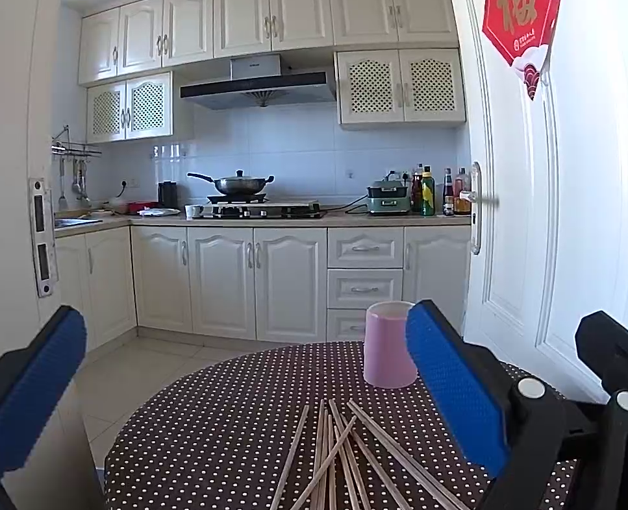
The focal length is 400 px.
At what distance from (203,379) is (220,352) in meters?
1.70

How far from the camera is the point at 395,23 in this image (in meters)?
1.93

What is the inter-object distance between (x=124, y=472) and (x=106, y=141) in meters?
2.62

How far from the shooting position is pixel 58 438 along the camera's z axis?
401 millimetres

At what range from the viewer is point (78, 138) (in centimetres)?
234.3

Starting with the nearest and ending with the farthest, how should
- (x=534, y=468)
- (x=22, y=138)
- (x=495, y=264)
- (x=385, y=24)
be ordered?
(x=534, y=468) → (x=22, y=138) → (x=495, y=264) → (x=385, y=24)

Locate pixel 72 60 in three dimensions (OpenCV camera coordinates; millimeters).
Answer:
(-1643, -1314, 2170)

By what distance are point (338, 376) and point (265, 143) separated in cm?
213.9

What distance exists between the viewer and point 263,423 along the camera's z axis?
460 mm

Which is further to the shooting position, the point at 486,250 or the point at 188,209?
the point at 188,209

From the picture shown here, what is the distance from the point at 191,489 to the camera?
32.8 centimetres

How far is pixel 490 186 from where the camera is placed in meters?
0.95

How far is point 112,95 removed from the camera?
2347mm

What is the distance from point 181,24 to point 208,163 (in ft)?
3.11

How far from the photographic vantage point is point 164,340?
2297 millimetres

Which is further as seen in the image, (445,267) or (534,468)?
(445,267)

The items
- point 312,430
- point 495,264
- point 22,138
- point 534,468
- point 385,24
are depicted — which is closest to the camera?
point 534,468

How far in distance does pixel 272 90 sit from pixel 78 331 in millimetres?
2177

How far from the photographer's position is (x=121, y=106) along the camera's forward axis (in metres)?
2.35

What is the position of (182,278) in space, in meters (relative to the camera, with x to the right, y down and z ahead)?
(-0.742, 0.143, 2.224)

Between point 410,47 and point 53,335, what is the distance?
2.35 meters

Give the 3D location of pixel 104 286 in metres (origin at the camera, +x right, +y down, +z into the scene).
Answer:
(-1.125, 0.202, 1.989)

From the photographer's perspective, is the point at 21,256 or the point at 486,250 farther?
the point at 486,250
